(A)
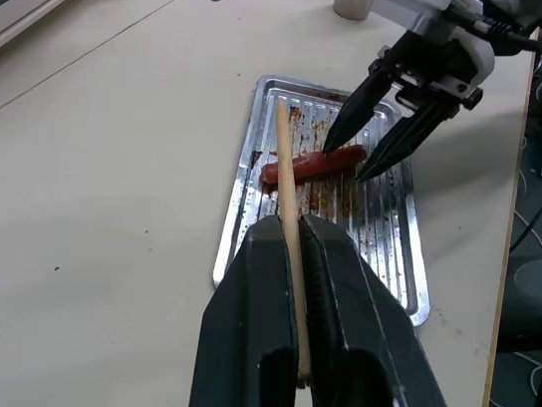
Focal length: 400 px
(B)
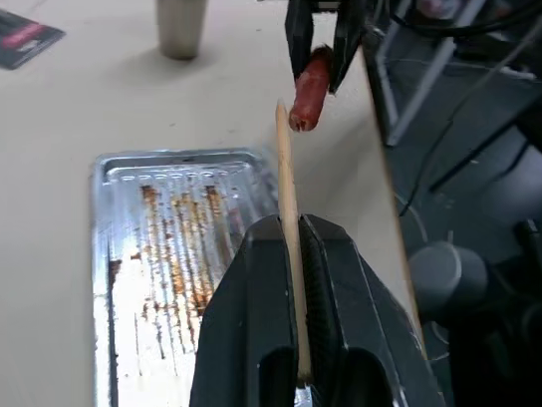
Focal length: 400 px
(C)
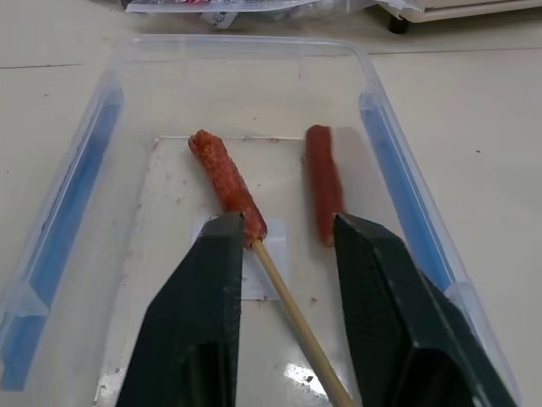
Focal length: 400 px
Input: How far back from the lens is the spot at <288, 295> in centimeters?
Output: Relative to the camera, the spot at <288, 295> sits at a depth of 17.3 centimeters.
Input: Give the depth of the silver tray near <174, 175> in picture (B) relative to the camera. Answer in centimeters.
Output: The silver tray near <174, 175> in picture (B) appears at a camera distance of 30.9 centimeters.
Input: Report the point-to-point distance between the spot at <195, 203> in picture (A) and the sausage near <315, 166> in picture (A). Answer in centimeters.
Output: From the spot at <195, 203> in picture (A) to the sausage near <315, 166> in picture (A) it is 9.7 centimeters.
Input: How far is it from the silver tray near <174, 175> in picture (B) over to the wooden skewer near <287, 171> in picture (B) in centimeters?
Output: The Euclidean distance from the silver tray near <174, 175> in picture (B) to the wooden skewer near <287, 171> in picture (B) measures 21.3 centimeters.
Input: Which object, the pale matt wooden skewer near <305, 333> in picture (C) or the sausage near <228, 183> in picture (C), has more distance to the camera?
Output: As for the pale matt wooden skewer near <305, 333> in picture (C) and the sausage near <228, 183> in picture (C), the farther away is the sausage.
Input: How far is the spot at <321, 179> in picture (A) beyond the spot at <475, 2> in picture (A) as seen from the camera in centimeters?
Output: Measured from the camera, the spot at <321, 179> in picture (A) sits behind the spot at <475, 2> in picture (A) by 8.5 centimeters.
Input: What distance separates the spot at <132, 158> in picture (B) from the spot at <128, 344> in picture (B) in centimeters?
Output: The 3D distance between the spot at <132, 158> in picture (B) and the spot at <128, 344> in picture (B) comes to 15.4 centimeters.
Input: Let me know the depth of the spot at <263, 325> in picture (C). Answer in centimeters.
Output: In camera coordinates, the spot at <263, 325> in picture (C) has a depth of 16.9 centimeters.
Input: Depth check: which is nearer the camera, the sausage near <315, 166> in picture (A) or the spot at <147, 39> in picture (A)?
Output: From the camera's viewpoint, the closer of the sausage near <315, 166> in picture (A) and the spot at <147, 39> in picture (A) is the sausage near <315, 166> in picture (A).
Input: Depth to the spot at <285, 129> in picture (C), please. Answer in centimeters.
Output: Relative to the camera, the spot at <285, 129> in picture (C) sits at a depth of 26.4 centimeters.
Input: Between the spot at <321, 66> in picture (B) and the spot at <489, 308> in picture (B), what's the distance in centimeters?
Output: The 3D distance between the spot at <321, 66> in picture (B) and the spot at <489, 308> in picture (B) comes to 34.4 centimeters.
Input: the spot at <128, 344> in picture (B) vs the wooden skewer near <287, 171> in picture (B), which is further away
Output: Seen from the camera, of the spot at <128, 344> in picture (B) and the wooden skewer near <287, 171> in picture (B) the further one is the spot at <128, 344> in picture (B).
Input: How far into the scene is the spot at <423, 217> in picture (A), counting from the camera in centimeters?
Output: The distance from the camera to the spot at <423, 217> in picture (A) is 30.5 centimeters.
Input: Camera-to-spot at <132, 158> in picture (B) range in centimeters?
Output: The spot at <132, 158> in picture (B) lies at roughly 31.1 centimeters from the camera.
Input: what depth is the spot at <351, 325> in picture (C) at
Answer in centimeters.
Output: From where the picture was taken, the spot at <351, 325> in picture (C) is about 8.1 centimeters away.
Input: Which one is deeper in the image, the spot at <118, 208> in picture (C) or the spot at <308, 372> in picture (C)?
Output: Comparing the spot at <118, 208> in picture (C) and the spot at <308, 372> in picture (C), the more distant object is the spot at <118, 208> in picture (C).
